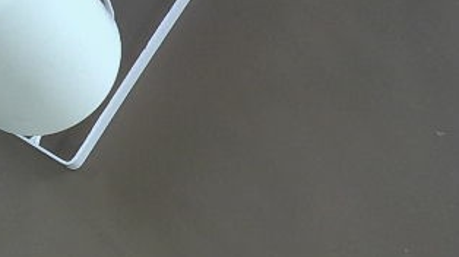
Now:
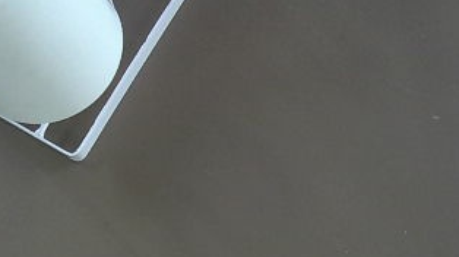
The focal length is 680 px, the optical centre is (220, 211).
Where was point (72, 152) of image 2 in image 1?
[68, 160]
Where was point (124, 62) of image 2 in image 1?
[123, 69]
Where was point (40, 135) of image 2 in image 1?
[34, 142]
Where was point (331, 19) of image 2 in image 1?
[336, 30]
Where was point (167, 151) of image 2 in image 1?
[165, 161]
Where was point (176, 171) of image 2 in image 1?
[173, 182]
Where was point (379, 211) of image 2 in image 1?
[380, 228]
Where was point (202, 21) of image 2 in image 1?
[204, 28]
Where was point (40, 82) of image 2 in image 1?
[34, 96]
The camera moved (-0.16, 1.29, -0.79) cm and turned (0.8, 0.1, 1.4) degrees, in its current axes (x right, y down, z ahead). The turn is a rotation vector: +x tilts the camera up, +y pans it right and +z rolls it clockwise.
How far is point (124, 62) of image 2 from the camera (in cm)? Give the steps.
Match in image 1: (123, 69)
Lens distortion: small
With the camera's turn undone = (123, 69) rotated by (-0.8, -0.1, -1.4) degrees = (119, 81)
Parallax in y = 81 - 62 = 19 px
Pixels from centre = 81 - 211 = -130 px
Depth = (focal length * move down - pixels from centre * move ahead) / parallax = (680 * 1.29 - (-130) * (-0.79)) / 19 = (877.2 - 102.7) / 19 = 774.5 / 19 = 40.8 cm
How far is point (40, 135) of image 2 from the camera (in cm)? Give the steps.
Match in image 1: (34, 142)
Lens distortion: small
With the camera's turn undone = (34, 142) rotated by (-0.8, -0.1, -1.4) degrees = (31, 156)
Parallax in y = 156 - 135 = 21 px
Pixels from centre = 156 - 211 = -55 px
Depth = (focal length * move down - pixels from centre * move ahead) / parallax = (680 * 1.29 - (-55) * (-0.79)) / 21 = (877.2 - 43.45) / 21 = 833.75 / 21 = 39.7 cm
